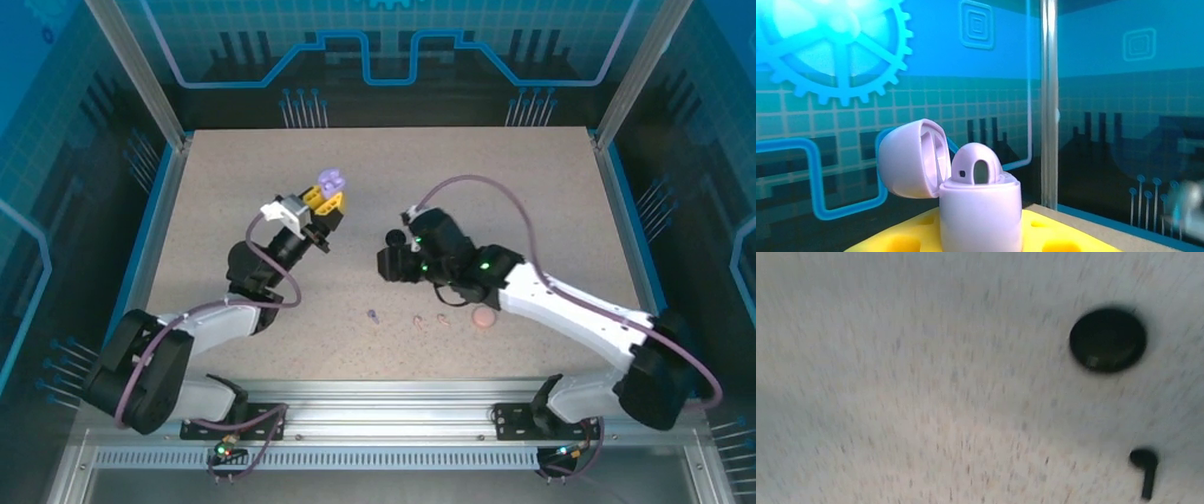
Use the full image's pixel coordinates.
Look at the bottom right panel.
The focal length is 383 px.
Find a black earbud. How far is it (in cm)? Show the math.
Location: (1148, 473)
Edges: (1140, 448), (1153, 489)
Size in pixels = √((1153 − 1140)² + (489 − 448)²) = 43 px
Real size ≈ 2.6 cm
Distance = focal length × real size / size in pixels = 383 × 2.6 / 43 = 23.2 cm
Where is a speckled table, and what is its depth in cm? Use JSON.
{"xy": [854, 378], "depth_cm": 35.0}
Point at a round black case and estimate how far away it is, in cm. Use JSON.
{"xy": [1108, 339], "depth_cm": 25.2}
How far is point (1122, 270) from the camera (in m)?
0.279
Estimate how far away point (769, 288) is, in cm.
43.5
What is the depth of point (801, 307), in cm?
40.5
